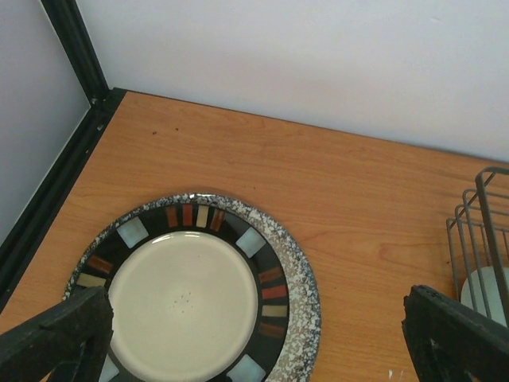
Q: how far do I still have to push forward to be even with the grey speckled plate located at (x=202, y=211)
A: 25.9 cm
Q: Please say whether the grey speckled plate located at (x=202, y=211) lies to the right of the robot's hand. Return a boolean.
A: false
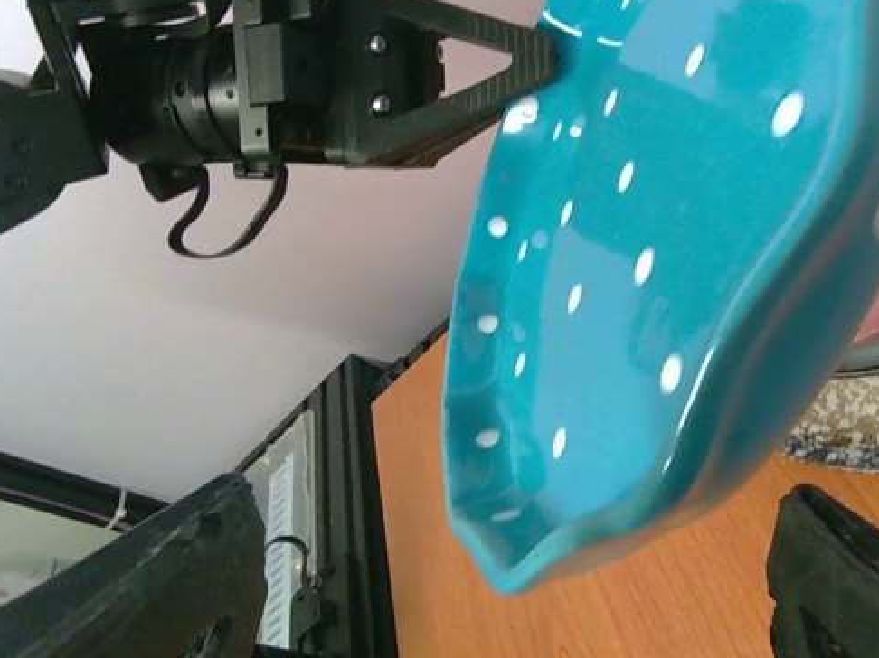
Q: how far do I still have to push forward to be even with the blue plate located at (x=697, y=203)
A: 5.2 cm
Q: Please say whether the blue plate located at (x=697, y=203) lies to the right of the robot's hand. Return a boolean.
A: true
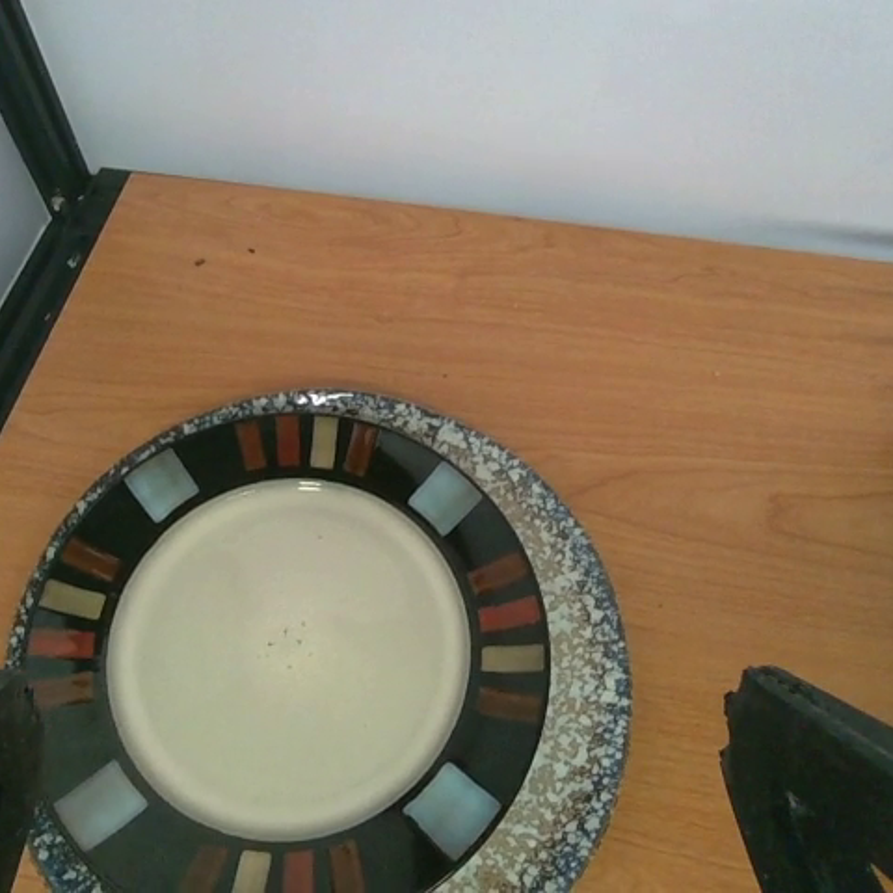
Q: how far do I still have to push forward to be even with the grey speckled plate located at (x=538, y=841)
A: 12.6 cm
Q: Please say whether the grey speckled plate located at (x=538, y=841) lies to the right of the robot's hand. Return a boolean.
A: true
